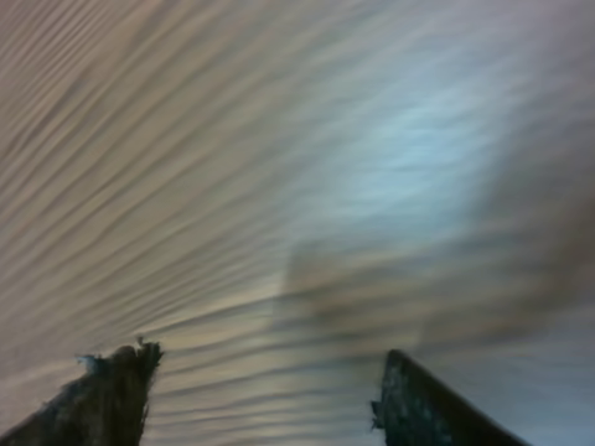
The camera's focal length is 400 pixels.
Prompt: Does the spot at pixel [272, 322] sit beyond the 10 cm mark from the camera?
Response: Yes.

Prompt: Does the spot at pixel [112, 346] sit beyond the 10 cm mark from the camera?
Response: Yes.

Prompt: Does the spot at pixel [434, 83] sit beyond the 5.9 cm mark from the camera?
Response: Yes.

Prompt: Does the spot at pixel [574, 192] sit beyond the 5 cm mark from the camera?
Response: Yes.

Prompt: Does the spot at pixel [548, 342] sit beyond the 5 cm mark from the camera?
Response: Yes.

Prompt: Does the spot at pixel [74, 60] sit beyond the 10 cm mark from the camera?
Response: Yes.

